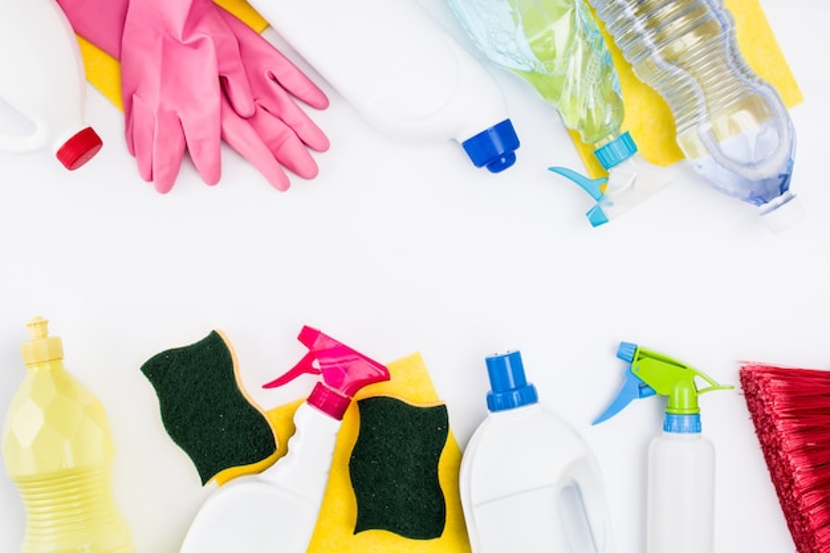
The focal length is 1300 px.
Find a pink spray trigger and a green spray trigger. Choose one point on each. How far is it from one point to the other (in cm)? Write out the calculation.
Pink spray trigger: at (333, 371), depth: about 104.8 cm
Green spray trigger: at (659, 382), depth: about 111.2 cm
Offset in the image plane: about 27.6 cm
Depth offset = 111.2 - 104.8 = 6.4 cm
Distance = sqrt(offset in the image plane^2 + depth offset^2) = sqrt(27.6^2 + 6.4^2) = 28.3 cm
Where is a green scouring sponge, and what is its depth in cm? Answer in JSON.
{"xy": [210, 409], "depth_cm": 105.7}
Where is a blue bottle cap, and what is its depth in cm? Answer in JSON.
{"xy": [493, 147], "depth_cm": 106.4}
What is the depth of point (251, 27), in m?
1.076
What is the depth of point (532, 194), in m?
1.119
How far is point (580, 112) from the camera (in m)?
1.094
